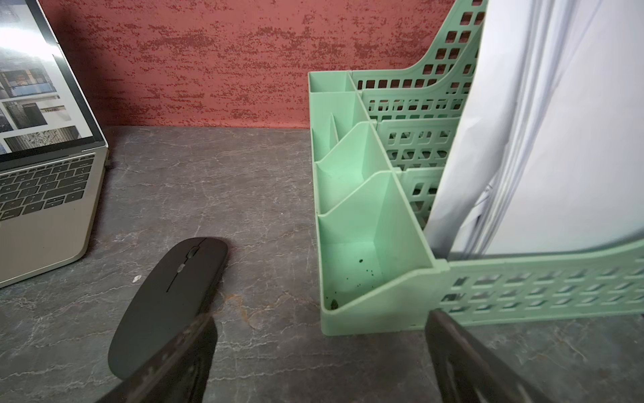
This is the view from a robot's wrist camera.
(1) Would you say the mouse is less than 10 cm from the gripper's fingertips? (Y/N)
Solution: N.
